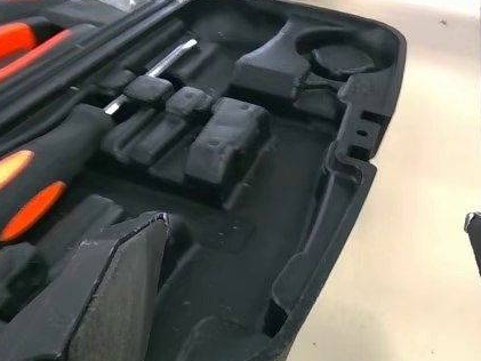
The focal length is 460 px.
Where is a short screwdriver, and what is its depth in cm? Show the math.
Location: (2, 205)
Edges: (9, 154), (50, 208)
Span in the image = √((50 − 9)² + (208 − 154)²) = 68 px
Physical span ≈ 2.4 cm
Depth = focal length × physical span / span in the image = 460 × 2.4 / 68 = 16.2 cm
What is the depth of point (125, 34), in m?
0.236
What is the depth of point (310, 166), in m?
0.203
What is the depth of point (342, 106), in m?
0.209
